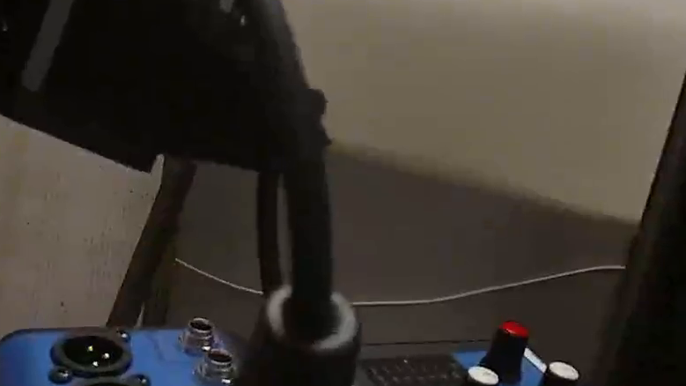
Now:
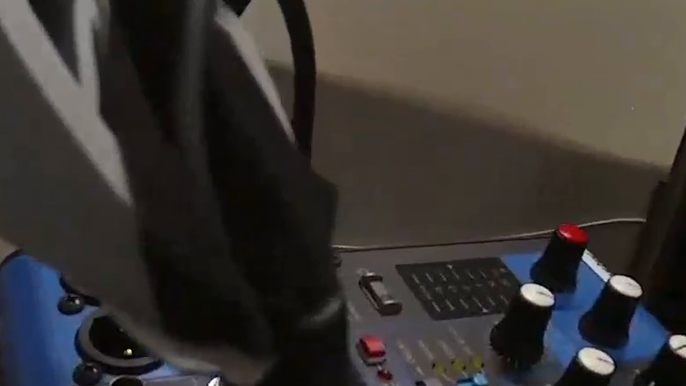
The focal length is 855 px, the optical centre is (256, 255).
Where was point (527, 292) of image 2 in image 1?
[477, 375]
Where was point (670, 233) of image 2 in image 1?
[644, 284]
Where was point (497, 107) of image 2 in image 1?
[470, 166]
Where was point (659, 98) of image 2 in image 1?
[625, 154]
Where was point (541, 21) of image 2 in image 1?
[510, 82]
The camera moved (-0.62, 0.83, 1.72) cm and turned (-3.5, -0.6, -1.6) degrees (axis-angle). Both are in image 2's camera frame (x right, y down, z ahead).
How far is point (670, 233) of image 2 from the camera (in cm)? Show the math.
In image 1: (644, 284)
Lens distortion: too large to triangulate
Estimated depth ≈ 63.9 cm
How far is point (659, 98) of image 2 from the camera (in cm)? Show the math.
In image 1: (625, 154)
Lens distortion: too large to triangulate
Estimated depth ≈ 68.1 cm
